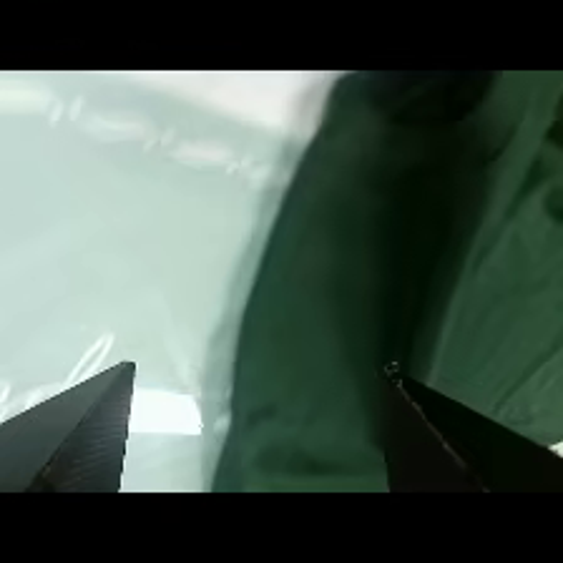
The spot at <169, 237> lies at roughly 24.2cm from the camera.
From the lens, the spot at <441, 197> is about 31.9cm away.
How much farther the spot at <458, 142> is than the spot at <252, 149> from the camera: 6.4cm.
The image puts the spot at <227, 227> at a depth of 25.5cm.
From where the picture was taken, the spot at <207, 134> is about 23.1cm away.
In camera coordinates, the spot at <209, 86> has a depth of 22.3cm.
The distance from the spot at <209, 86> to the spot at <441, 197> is 15.1cm.
